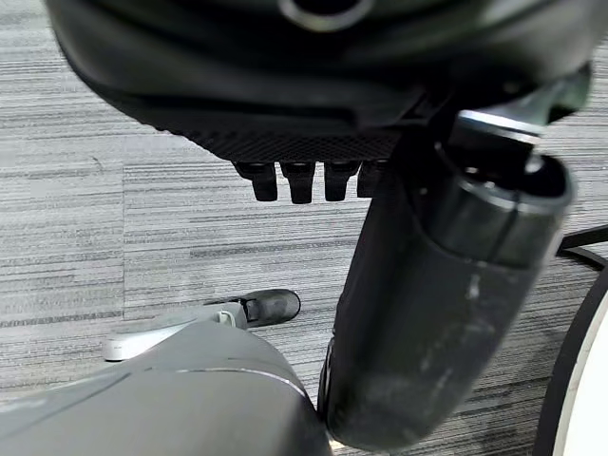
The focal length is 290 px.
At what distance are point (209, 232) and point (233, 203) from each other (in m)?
0.08

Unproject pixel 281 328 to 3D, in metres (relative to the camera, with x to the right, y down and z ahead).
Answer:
(-0.072, 0.174, 0.571)

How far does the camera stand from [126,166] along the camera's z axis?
1.963ft

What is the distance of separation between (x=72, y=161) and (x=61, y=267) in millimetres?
217

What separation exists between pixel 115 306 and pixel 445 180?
65.8 centimetres

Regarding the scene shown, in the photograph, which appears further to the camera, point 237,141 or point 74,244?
point 74,244

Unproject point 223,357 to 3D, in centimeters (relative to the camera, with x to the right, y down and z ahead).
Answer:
(-4.4, 5.5, 13.6)

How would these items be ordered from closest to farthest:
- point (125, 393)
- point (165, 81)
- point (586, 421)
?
point (165, 81) → point (125, 393) → point (586, 421)

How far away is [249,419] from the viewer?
9.0 cm

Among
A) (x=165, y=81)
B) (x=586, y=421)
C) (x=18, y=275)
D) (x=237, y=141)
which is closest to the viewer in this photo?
(x=165, y=81)

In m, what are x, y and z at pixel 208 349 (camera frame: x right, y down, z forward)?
(-0.059, 0.059, 0.157)

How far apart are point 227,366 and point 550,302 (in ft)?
2.55

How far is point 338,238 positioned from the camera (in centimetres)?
61.9

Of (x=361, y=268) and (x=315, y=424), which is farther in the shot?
(x=315, y=424)

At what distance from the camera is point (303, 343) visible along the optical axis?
56.9 centimetres

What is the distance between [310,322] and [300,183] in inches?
18.38

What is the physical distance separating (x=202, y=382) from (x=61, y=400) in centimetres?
4.9

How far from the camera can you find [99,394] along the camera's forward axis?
97mm

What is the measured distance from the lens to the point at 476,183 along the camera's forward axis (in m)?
0.04

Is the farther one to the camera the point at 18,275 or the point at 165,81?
the point at 18,275

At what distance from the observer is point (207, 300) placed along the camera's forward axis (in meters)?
0.57

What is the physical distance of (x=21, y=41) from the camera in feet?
2.04

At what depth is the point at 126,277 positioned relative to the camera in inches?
22.04
